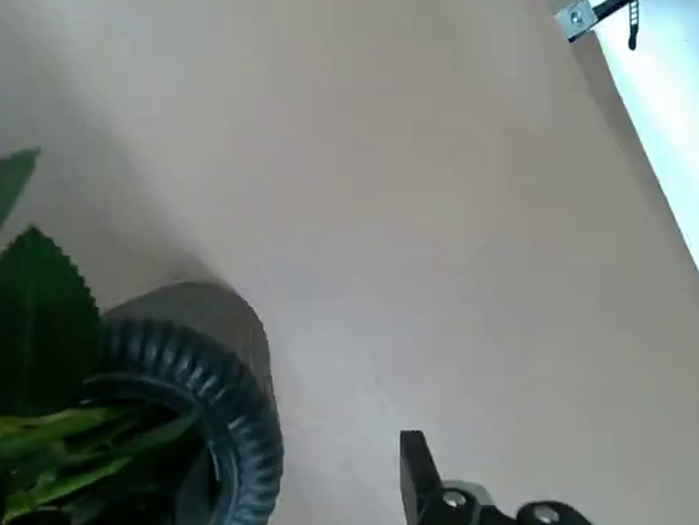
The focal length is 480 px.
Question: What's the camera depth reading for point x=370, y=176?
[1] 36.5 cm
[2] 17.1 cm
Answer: [1] 36.5 cm

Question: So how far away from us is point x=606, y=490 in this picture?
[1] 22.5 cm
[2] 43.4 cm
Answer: [2] 43.4 cm

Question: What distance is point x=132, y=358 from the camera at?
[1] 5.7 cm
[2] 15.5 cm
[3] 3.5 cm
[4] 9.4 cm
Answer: [2] 15.5 cm

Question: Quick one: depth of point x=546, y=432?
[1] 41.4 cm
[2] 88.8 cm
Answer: [1] 41.4 cm

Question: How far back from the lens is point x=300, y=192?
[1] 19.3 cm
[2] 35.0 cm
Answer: [2] 35.0 cm

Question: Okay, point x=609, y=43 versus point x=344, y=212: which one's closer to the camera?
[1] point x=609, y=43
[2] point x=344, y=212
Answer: [2] point x=344, y=212

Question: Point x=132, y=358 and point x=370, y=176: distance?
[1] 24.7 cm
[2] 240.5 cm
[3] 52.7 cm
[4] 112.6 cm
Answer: [1] 24.7 cm

